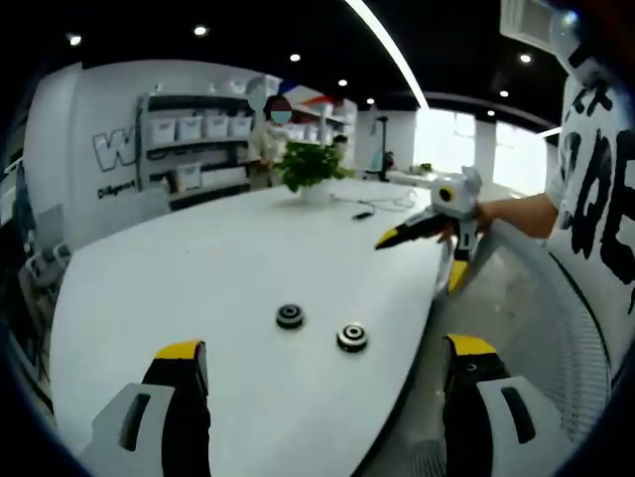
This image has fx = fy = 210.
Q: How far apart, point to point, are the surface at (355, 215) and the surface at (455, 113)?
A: 4993 mm
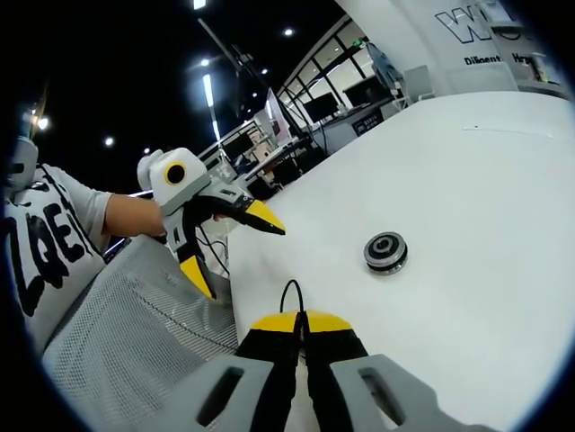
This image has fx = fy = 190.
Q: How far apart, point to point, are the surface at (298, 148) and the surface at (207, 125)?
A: 4134 mm
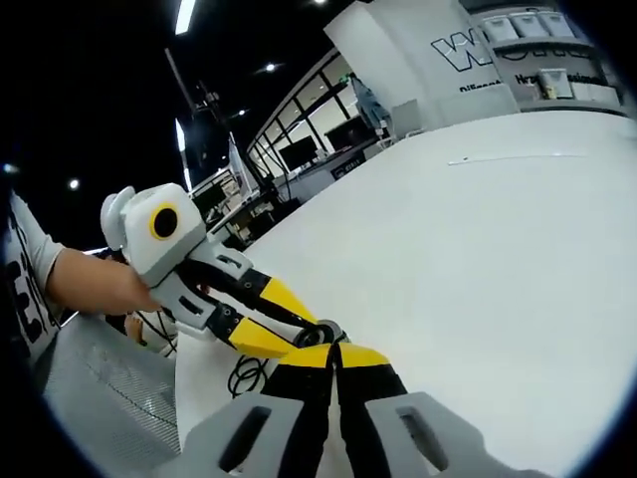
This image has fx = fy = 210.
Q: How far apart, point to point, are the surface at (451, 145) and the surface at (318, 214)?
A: 391 mm
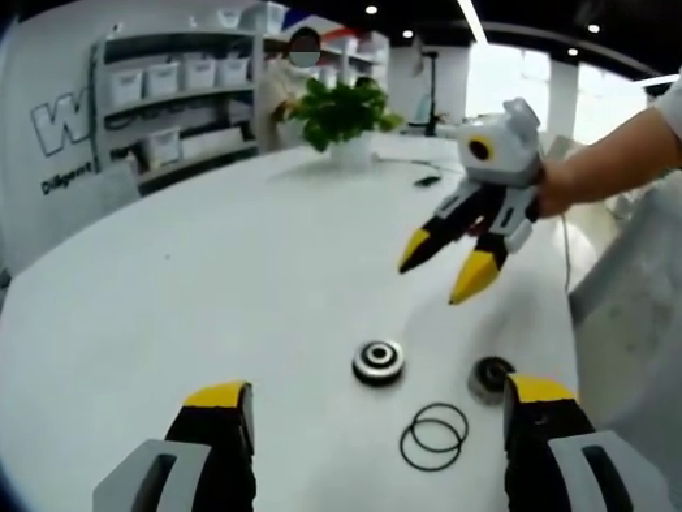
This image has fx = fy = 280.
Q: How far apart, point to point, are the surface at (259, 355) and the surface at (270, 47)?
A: 2969 mm
